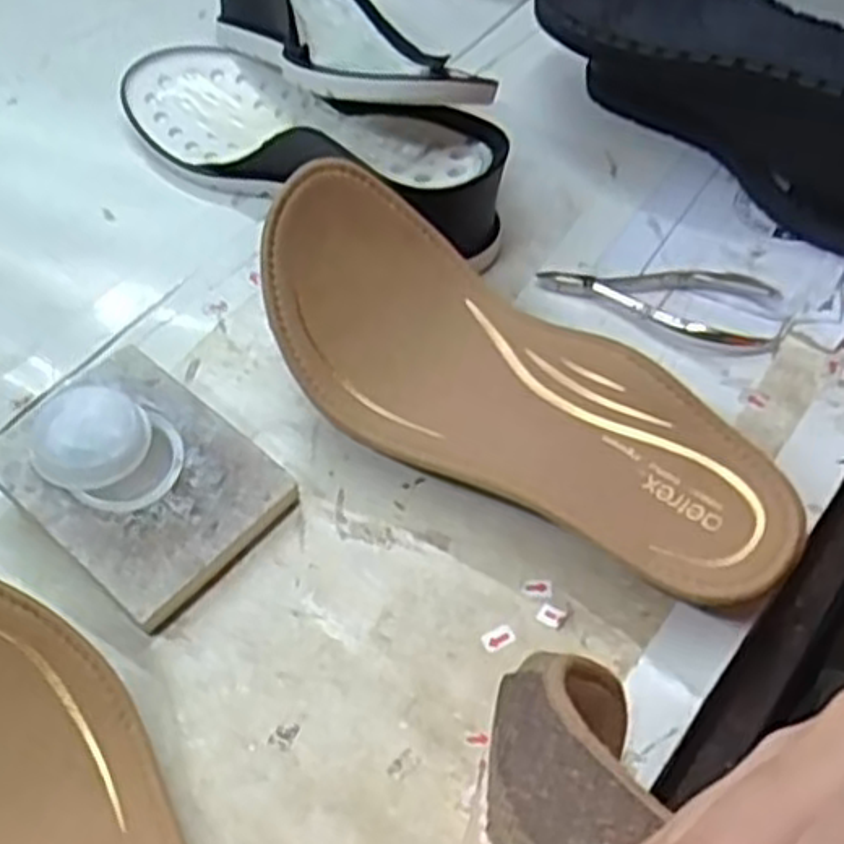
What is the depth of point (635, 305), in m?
0.421
